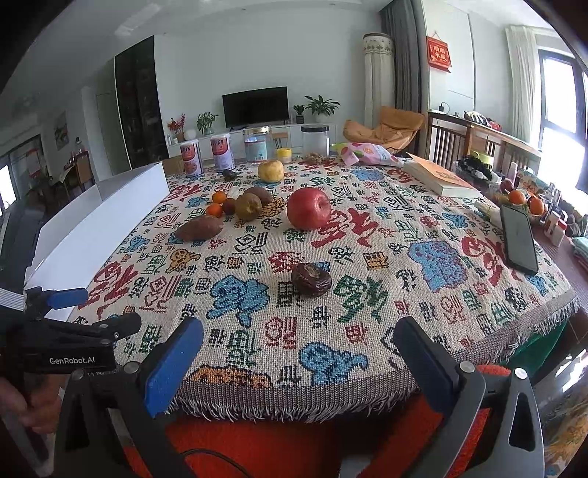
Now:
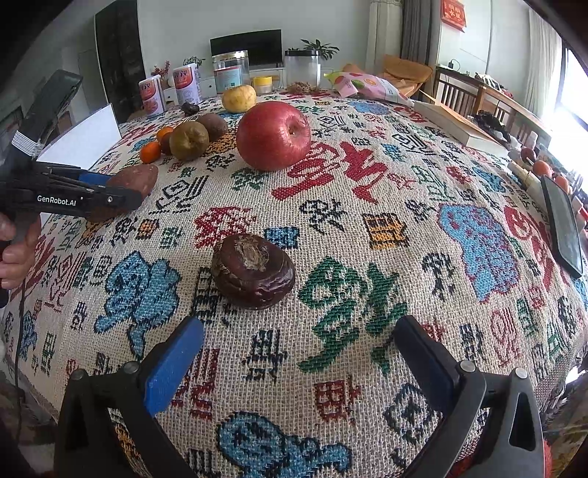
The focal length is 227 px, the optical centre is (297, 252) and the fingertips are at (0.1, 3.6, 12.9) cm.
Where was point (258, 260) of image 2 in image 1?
[315, 274]
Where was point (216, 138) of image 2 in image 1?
[264, 205]
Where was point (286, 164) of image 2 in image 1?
[318, 227]
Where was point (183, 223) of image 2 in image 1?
[260, 260]
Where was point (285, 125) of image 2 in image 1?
[317, 203]
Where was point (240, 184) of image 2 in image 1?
[291, 238]
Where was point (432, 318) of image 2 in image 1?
[402, 299]
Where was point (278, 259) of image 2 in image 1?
[324, 273]
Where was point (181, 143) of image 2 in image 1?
[245, 209]
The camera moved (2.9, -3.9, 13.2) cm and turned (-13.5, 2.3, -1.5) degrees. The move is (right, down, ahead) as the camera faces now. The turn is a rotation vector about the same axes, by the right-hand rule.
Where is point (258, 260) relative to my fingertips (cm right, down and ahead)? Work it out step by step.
In image 1: (315, 274)
Lens distortion: small
Without the rotation = (315, 274) rotated by (13.5, -2.3, 1.5) degrees = (306, 221)
Parallax in x = 306 - 258 = 48 px
Pixels from centre = 306 - 297 = 9 px
Depth = (focal length * move right - pixels from centre * move ahead) / parallax = (227 * 2.9 - 9 * 13.2) / 48 = (658.3 - 118.8) / 48 = 539.5 / 48 = 11.2 cm
Right of the camera = (x - centre x) * depth / focal length = (258 - 297) * 11.2 / 227 = -1.9 cm
Down from the camera = (y - centre y) * depth / focal length = (260 - 252) * 11.2 / 227 = 0.4 cm
From the fingertips = (right, down, depth) - fingertips = (-1.9, 0.4, 11.2) - (0.1, 3.6, 12.9) = (-2.0, -3.2, -1.7) cm
Is that point where the fingertips would close? no
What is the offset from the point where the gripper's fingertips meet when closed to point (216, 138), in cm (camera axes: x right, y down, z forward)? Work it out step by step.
In image 1: (264, 205)
Lens distortion: too large to triangulate
Depth by eye ~ 25.0 cm
Right of the camera ~ -10.3 cm
Down from the camera ~ -14.6 cm
From the fingertips = (right, down, depth) - fingertips = (-10.3, -14.6, 25.0) - (0.1, 3.6, 12.9) = (-10.4, -18.2, 12.1) cm
Is that point where the fingertips would close? no
